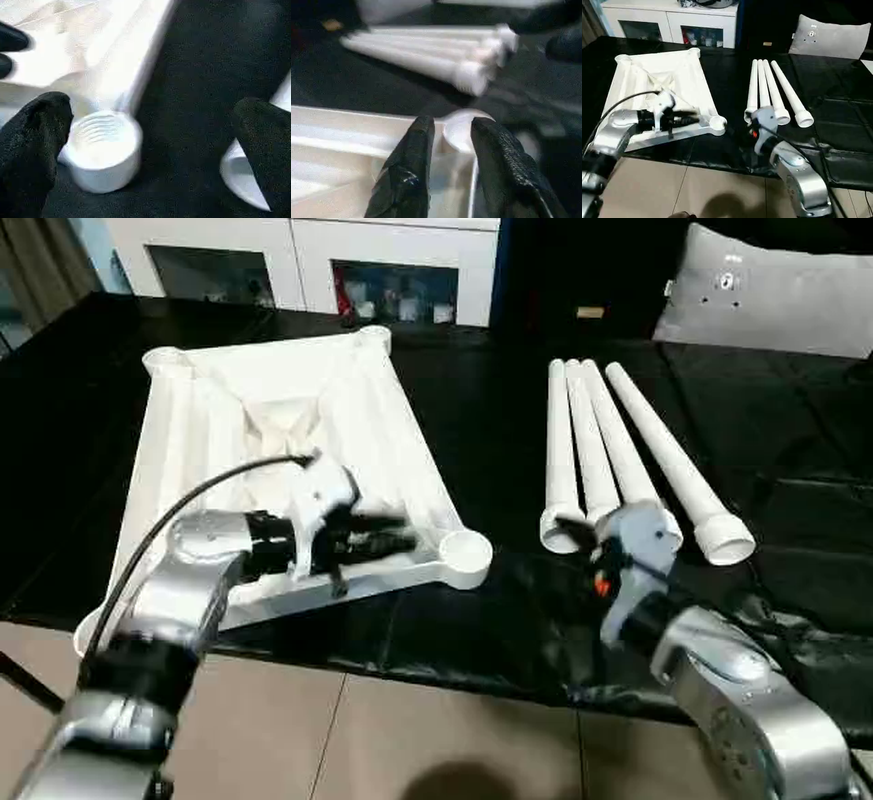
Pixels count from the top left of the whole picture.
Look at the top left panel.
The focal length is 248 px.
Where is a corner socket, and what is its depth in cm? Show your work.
Location: (102, 147)
Endpoints: (86, 190), (120, 112)
Span in pixels = √((120 − 86)² + (190 − 112)²) = 85 px
True span ≈ 7.7 cm
Distance = focal length × true span ÷ span in pixels = 248 × 7.7 ÷ 85 = 22.5 cm
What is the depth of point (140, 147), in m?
0.26
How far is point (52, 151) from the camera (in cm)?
8.2
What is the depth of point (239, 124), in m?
0.09
